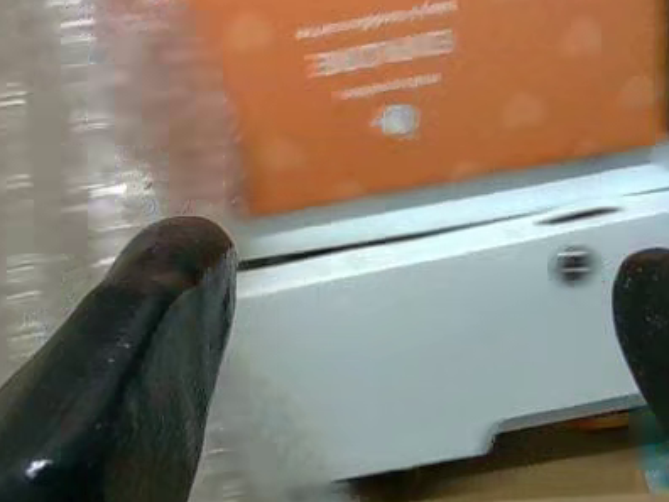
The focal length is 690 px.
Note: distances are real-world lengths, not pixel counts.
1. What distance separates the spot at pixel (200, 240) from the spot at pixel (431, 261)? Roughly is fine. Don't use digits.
eleven inches
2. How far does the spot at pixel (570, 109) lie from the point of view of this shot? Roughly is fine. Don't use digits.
thirteen inches
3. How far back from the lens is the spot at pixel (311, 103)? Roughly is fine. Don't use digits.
thirteen inches
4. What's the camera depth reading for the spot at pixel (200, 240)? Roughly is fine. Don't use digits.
four inches
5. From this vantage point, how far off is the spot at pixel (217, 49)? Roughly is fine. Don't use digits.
thirteen inches
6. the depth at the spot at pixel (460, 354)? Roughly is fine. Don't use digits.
fifteen inches
